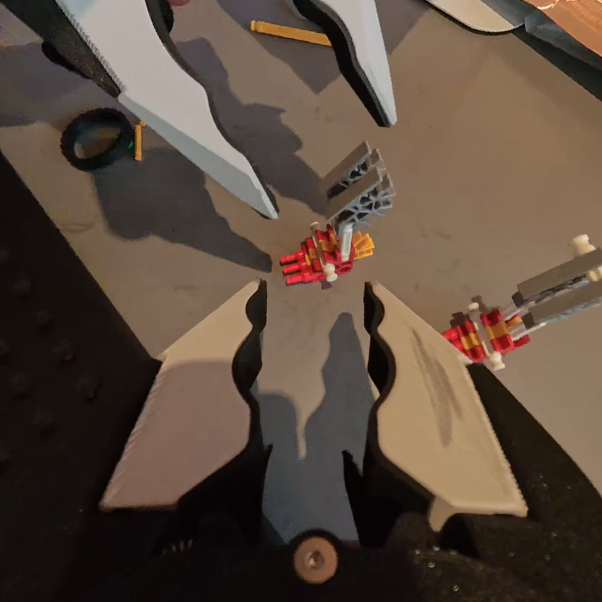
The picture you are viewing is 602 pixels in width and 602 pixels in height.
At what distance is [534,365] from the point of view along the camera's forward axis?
17.9 centimetres

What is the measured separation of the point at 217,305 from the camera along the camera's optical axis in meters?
0.205

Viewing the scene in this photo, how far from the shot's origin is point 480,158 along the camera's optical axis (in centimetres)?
22.6

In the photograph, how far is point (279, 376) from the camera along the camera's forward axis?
0.188 metres

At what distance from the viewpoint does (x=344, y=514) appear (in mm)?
162

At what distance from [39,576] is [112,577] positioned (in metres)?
0.010

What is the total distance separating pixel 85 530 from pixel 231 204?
0.638ft

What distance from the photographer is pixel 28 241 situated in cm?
20.3

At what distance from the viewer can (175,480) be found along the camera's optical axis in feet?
0.213

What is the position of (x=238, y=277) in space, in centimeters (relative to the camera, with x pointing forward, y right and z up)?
(21.0, -3.4, 1.2)

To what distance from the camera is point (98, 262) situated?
0.220m

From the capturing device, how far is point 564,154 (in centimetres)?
22.2

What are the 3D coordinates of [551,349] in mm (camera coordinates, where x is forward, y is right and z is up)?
(181, 129, -26)

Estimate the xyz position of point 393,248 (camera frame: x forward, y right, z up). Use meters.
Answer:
(0.209, 0.054, 0.029)
